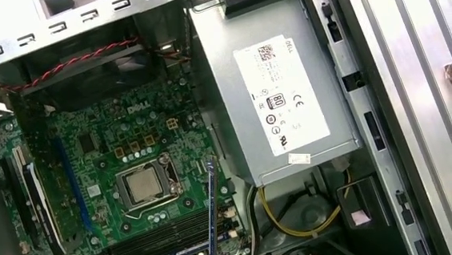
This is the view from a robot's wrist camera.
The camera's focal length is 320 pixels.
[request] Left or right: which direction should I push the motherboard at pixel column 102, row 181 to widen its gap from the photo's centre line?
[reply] Left.
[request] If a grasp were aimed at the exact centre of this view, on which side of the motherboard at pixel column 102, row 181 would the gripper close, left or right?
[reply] Right.
